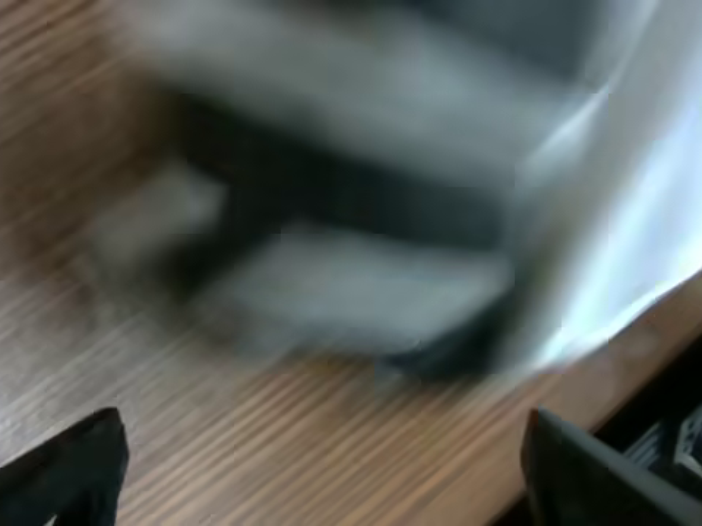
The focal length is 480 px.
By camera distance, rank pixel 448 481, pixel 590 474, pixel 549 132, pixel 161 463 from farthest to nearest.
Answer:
pixel 448 481 > pixel 549 132 > pixel 161 463 > pixel 590 474

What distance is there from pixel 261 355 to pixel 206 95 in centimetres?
7.3

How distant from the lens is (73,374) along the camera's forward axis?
0.357ft

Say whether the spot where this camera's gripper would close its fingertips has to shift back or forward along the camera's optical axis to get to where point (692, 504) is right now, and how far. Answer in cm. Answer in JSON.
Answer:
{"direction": "back", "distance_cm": 3.3}

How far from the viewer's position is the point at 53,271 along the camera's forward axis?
96mm

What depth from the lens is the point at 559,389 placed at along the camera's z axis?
250mm

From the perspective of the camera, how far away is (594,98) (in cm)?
16.0

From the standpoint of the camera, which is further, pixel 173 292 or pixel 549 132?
pixel 549 132

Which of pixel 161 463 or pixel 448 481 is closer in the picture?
pixel 161 463

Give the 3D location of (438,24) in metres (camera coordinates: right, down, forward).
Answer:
(0.021, -0.058, 0.117)

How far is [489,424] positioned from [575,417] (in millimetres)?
83

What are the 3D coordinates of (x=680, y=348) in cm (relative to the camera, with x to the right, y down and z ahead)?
(21.5, 5.6, 31.8)

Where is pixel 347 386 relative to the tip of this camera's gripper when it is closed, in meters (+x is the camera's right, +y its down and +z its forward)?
(0.004, 0.008, 0.066)

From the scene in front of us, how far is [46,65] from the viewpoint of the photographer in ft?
0.264

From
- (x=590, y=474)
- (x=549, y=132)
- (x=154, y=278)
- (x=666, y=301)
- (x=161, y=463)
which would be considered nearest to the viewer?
(x=590, y=474)

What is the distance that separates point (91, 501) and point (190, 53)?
8.5cm

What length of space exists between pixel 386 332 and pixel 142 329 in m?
0.078

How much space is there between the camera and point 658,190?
20.8 cm

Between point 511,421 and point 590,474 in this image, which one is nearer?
point 590,474

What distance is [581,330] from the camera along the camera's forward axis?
232 millimetres

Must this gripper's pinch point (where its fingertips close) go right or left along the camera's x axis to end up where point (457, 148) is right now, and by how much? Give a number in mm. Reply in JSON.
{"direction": "right", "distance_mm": 36}

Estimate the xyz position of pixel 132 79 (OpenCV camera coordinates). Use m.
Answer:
(-0.042, -0.035, 0.088)

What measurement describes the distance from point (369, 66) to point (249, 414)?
0.105m

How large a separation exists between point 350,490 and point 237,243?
0.417 ft

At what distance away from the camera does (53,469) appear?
6.9cm

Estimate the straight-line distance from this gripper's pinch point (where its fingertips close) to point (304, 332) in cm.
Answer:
4.8

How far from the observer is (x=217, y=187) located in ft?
0.350
